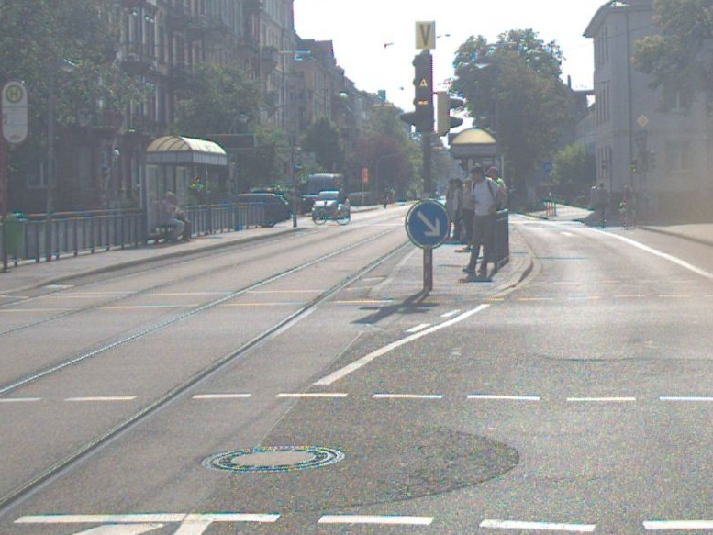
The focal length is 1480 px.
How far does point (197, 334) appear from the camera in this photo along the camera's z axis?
1619 centimetres

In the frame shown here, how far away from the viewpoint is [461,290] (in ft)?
69.3

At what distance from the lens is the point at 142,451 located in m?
8.77

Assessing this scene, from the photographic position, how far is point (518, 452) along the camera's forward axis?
8478 mm

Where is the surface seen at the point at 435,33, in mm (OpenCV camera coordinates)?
(1141, -3259, 21598)

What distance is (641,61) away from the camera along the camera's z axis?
69.5 m

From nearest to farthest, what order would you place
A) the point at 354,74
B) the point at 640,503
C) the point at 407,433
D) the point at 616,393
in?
the point at 640,503 → the point at 407,433 → the point at 616,393 → the point at 354,74

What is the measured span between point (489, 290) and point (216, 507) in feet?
47.2

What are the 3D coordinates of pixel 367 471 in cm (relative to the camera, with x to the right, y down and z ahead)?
(6, 102, 794)

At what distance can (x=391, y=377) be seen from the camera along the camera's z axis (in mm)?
11919

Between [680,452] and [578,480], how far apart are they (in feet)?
3.77

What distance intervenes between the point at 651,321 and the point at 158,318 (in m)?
6.02

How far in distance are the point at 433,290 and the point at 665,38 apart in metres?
53.1

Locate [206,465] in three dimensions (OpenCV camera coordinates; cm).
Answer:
(-81, 102, 833)

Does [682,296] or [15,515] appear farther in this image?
[682,296]

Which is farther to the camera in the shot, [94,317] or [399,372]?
[94,317]

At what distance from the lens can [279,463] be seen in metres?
8.21

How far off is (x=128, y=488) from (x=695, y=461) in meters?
3.00

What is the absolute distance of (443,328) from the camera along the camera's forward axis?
16.1m

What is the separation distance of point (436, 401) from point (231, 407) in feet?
4.63

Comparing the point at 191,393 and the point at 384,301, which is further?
the point at 384,301

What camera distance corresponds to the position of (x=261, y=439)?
30.2 feet

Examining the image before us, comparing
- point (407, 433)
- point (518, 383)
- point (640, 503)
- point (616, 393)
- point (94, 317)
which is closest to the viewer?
point (640, 503)
